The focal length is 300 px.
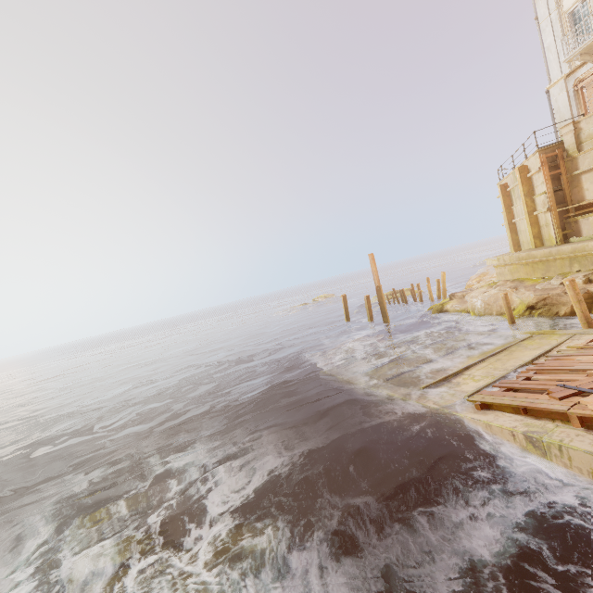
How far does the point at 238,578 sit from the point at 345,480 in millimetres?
3243

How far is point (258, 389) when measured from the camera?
53.6 feet

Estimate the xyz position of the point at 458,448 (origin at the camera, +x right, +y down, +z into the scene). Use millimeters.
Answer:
(3849, 3629, 7059)

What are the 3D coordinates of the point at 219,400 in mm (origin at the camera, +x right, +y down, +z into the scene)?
(-4212, 5674, 16141)

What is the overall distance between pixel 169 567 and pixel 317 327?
27384 millimetres

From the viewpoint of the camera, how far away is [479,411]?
23.0 ft

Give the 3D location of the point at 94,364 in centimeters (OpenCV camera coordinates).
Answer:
(-3580, 1204, 5244)

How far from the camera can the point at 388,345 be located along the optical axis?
16.1 metres

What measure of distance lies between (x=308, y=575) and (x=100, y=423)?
17047mm

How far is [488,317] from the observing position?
15.9m

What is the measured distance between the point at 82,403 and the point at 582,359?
30.1 m

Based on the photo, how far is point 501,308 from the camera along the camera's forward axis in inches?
612

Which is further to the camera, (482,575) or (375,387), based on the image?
(375,387)

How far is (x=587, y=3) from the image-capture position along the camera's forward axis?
16484 millimetres

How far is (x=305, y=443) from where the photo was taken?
31.9ft

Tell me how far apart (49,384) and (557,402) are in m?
52.3

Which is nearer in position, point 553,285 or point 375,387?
point 375,387

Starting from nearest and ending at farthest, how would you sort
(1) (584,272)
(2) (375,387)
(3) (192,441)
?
(2) (375,387) → (3) (192,441) → (1) (584,272)

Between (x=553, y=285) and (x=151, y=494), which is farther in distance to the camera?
(x=553, y=285)

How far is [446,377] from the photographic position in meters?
9.52

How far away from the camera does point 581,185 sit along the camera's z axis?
14500mm

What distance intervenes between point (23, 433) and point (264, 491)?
21039mm

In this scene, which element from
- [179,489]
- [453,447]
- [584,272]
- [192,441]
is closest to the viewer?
[453,447]
